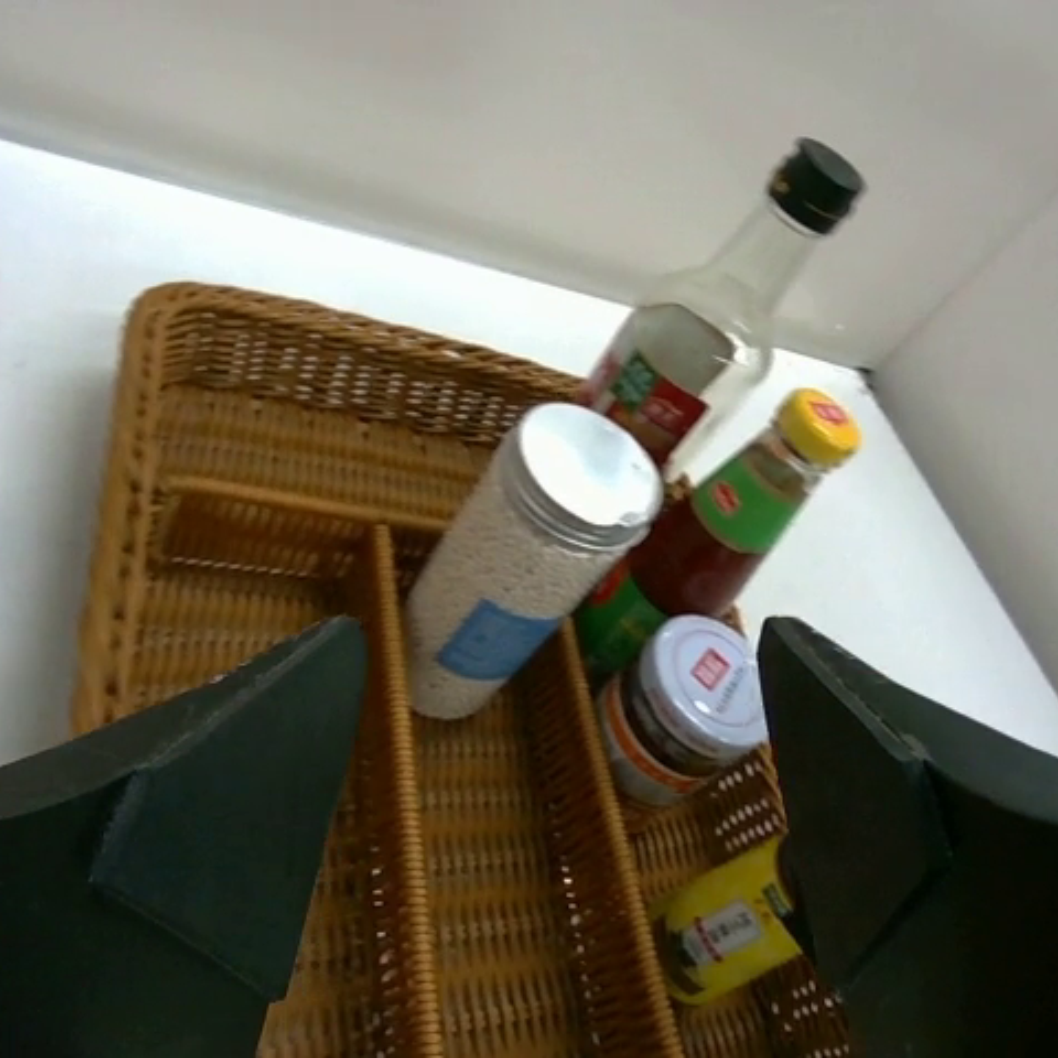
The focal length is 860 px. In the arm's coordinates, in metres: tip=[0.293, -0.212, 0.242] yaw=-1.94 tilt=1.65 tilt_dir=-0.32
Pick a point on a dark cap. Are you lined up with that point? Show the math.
Dark cap: at (814, 186)
Spot straight below the gripper: (236, 992)
Error right in the picture ≈ 0.083 m
Error up in the picture ≈ 0.222 m
Picture right, in the arm's axes = (cos(yaw), sin(yaw)) = (cos(-1.94), sin(-1.94)) = (-0.361, -0.933)
Picture up, in the arm's axes = (-sin(yaw), cos(yaw)) = (0.933, -0.361)
Move = error right · picture right + error up · picture up = 0.083 · (-0.361, -0.933) + 0.222 · (0.933, -0.361) = (0.177, -0.158) m
Target = tip + move = (0.293, -0.212) + (0.177, -0.158) = (0.470, -0.370) m
Distance to move = √(0.177² + (-0.158)²) = 0.237 m
Lined up (within 0.02 m)? 0.237 ≥ 0.02, so no
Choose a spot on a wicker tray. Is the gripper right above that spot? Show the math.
Wicker tray: at (300, 446)
Spot straight below the gripper: (236, 992)
Error right in the picture ≈ -0.042 m, after correcting for the viewing angle (in raw pixels, the point is right of the landing spot)
Error up in the picture ≈ 0.251 m
Picture right, in the arm's axes = (cos(yaw), sin(yaw)) = (cos(-1.94), sin(-1.94)) = (-0.361, -0.933)
Picture up, in the arm's axes = (-sin(yaw), cos(yaw)) = (0.933, -0.361)
Move = error right · picture right + error up · picture up = -0.042 · (-0.361, -0.933) + 0.251 · (0.933, -0.361) = (0.249, -0.051) m
Target = tip + move = (0.293, -0.212) + (0.249, -0.051) = (0.542, -0.263) m
Distance to move = √(0.249² + (-0.051)²) = 0.254 m
Lined up (within 0.02 m)? 0.254 ≥ 0.02, so no
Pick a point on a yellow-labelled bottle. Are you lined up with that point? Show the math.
Yellow-labelled bottle: at (721, 935)
Spot straight below the gripper: (236, 992)
Error right in the picture ≈ 0.153 m
Error up in the picture ≈ 0.026 m
Picture right, in the arm's axes = (cos(yaw), sin(yaw)) = (cos(-1.94), sin(-1.94)) = (-0.361, -0.933)
Picture up, in the arm's axes = (-sin(yaw), cos(yaw)) = (0.933, -0.361)
Move = error right · picture right + error up · picture up = 0.153 · (-0.361, -0.933) + 0.026 · (0.933, -0.361) = (-0.031, -0.152) m
Target = tip + move = (0.293, -0.212) + (-0.031, -0.152) = (0.262, -0.364) m
Distance to move = √((-0.031)² + (-0.152)²) = 0.155 m
Lined up (within 0.02 m)? 0.155 ≥ 0.02, so no
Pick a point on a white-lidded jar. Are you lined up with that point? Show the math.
White-lidded jar: at (565, 501)
Spot straight below the gripper: (236, 992)
Error right in the picture ≈ 0.036 m
Error up in the picture ≈ 0.118 m
Picture right, in the arm's axes = (cos(yaw), sin(yaw)) = (cos(-1.94), sin(-1.94)) = (-0.361, -0.933)
Picture up, in the arm's axes = (-sin(yaw), cos(yaw)) = (0.933, -0.361)
Move = error right · picture right + error up · picture up = 0.036 · (-0.361, -0.933) + 0.118 · (0.933, -0.361) = (0.097, -0.076) m
Target = tip + move = (0.293, -0.212) + (0.097, -0.076) = (0.390, -0.288) m
Distance to move = √(0.097² + (-0.076)²) = 0.123 m
Lined up (within 0.02 m)? 0.123 ≥ 0.02, so no
